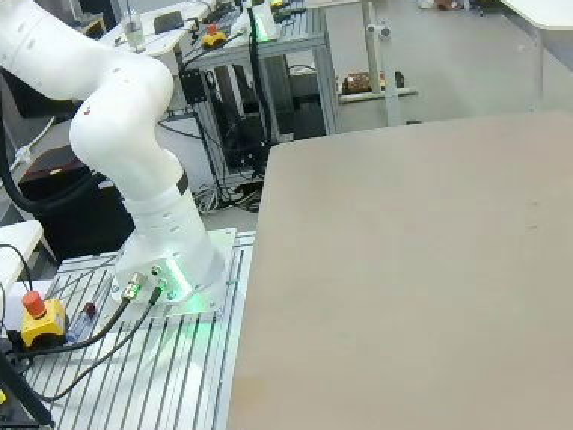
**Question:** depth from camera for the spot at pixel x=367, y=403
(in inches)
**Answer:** 21.0

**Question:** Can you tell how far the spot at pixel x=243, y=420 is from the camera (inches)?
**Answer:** 21.7

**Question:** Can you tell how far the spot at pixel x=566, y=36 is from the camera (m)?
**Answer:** 3.890

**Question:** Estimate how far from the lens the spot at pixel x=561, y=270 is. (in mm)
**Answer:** 621

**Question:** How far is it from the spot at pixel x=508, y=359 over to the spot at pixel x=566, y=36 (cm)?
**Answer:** 426.8

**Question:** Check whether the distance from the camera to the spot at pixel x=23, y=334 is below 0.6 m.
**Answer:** no

